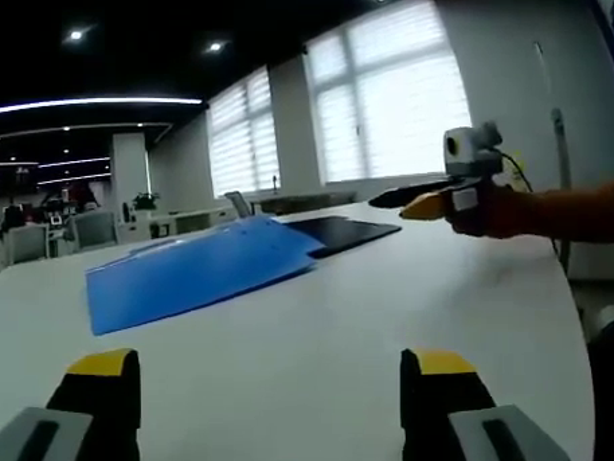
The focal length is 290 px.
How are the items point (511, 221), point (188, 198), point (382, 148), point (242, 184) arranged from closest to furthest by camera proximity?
point (511, 221) < point (382, 148) < point (242, 184) < point (188, 198)

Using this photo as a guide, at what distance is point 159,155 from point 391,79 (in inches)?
207.13

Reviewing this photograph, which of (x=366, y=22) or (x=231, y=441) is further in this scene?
(x=366, y=22)

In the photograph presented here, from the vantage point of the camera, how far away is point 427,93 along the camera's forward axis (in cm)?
216.0

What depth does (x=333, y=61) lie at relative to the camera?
8.872 feet

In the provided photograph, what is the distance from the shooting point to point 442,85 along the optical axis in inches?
80.59

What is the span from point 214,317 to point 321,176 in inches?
116.73

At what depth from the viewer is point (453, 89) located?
6.548 feet

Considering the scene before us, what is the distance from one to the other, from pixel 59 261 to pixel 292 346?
85.6 centimetres

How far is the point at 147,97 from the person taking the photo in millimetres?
3384

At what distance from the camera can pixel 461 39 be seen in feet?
5.83

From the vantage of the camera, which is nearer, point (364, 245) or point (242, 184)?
point (364, 245)

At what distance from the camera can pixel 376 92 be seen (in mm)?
2490

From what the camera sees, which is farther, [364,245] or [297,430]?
[364,245]

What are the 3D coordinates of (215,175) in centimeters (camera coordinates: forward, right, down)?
(460.2, -155.0, -94.0)

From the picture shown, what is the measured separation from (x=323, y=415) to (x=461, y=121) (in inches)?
99.58

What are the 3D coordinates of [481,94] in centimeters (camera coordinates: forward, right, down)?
(183.2, 149.3, -108.8)

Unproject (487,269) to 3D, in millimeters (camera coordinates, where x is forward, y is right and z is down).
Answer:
(309, 233, 51)

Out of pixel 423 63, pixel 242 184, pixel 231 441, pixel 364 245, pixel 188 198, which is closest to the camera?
pixel 231 441

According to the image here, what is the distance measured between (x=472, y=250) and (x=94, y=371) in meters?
0.48

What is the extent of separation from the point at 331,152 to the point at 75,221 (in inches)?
105.78

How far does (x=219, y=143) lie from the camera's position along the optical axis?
4391 mm

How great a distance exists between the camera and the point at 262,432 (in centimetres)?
11.9
